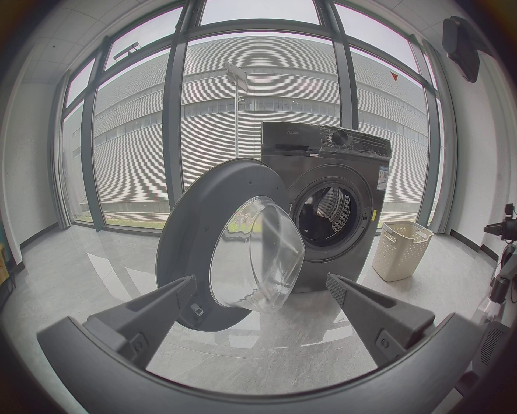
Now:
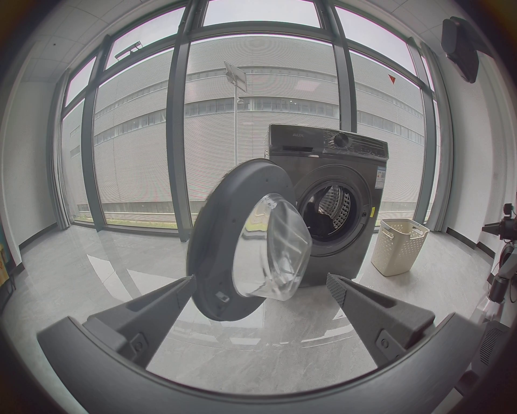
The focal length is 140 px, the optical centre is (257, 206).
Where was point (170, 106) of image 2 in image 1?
[166, 106]
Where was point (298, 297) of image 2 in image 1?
[293, 303]
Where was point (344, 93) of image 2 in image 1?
[344, 91]
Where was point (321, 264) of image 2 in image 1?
[319, 270]
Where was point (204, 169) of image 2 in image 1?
[201, 170]
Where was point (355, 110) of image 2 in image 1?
[356, 109]
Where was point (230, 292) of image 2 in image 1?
[207, 303]
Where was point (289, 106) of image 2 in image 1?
[288, 105]
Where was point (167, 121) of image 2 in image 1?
[163, 121]
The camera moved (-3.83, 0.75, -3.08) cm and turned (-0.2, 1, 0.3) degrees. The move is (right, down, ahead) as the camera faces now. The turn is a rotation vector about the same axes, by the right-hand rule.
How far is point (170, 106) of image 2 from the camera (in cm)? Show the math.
Match in image 1: (166, 106)
Lens distortion: too large to triangulate
Estimated depth ≈ 83.3 cm
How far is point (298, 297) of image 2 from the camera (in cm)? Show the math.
Match in image 1: (293, 303)
Lens distortion: too large to triangulate
Estimated depth ≈ 66.7 cm
